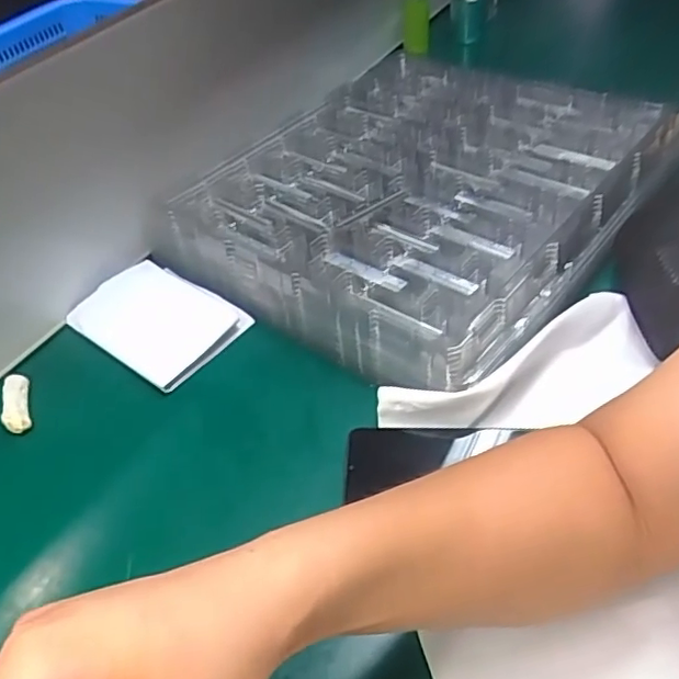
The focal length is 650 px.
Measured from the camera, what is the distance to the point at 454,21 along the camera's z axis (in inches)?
40.94

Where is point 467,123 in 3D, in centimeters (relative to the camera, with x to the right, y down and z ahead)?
(14.4, -24.3, 72.8)

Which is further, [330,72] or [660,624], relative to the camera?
[330,72]

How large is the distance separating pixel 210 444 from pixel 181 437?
0.083 ft

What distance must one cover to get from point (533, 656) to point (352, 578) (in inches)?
7.11

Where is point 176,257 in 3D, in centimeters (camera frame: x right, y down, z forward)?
(-17.4, -8.7, 68.6)

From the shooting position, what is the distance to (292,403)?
0.529 metres

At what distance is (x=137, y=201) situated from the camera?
64.2cm

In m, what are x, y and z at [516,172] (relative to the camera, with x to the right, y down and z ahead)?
(0.177, -0.168, 0.651)

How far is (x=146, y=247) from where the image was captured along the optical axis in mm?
680

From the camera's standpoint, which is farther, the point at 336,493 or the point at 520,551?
the point at 336,493

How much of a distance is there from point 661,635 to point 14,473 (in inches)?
18.47

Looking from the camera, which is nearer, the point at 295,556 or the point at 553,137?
the point at 295,556

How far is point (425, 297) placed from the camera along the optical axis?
533 millimetres

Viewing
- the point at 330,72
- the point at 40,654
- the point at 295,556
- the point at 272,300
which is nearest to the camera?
the point at 40,654

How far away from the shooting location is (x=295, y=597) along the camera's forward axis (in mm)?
243

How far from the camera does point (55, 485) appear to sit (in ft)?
1.644

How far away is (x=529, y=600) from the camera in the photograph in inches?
12.61

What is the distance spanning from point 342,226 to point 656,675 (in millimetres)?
411

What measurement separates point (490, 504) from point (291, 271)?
12.05 inches

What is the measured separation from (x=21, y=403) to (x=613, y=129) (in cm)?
63.7

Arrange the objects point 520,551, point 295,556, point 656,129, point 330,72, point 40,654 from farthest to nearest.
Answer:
point 330,72 → point 656,129 → point 520,551 → point 295,556 → point 40,654

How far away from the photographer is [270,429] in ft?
1.681
